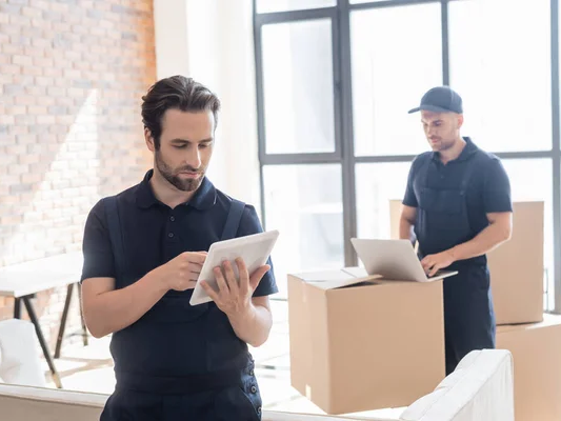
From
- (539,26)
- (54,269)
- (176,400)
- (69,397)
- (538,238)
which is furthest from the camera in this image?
(539,26)

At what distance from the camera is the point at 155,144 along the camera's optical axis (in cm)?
147

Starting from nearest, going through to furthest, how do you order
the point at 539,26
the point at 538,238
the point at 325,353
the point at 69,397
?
the point at 69,397, the point at 325,353, the point at 538,238, the point at 539,26

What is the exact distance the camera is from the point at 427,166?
10.0 ft

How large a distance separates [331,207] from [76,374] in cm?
252

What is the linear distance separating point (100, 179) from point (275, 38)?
6.11 feet

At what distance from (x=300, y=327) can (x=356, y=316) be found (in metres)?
0.31

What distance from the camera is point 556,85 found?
5479mm

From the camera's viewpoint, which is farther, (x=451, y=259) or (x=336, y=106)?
(x=336, y=106)

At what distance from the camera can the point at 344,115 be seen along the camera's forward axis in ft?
19.9

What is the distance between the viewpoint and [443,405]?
1.48 meters

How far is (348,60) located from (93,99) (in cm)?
198

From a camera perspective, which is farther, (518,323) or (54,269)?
(54,269)

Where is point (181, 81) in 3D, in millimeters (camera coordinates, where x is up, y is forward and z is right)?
(241, 1451, -185)

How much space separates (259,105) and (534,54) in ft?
7.15

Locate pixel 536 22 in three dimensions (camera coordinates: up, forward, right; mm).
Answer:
(1346, 5516, 1833)

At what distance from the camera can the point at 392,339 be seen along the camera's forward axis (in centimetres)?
274

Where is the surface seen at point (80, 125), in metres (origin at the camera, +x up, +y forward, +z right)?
(0.58, 5.29, -1.36)

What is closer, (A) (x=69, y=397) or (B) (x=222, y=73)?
(A) (x=69, y=397)

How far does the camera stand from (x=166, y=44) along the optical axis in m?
5.94

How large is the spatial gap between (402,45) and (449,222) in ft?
10.7

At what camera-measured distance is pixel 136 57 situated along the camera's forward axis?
5844 mm

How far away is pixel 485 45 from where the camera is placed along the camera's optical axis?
5674mm
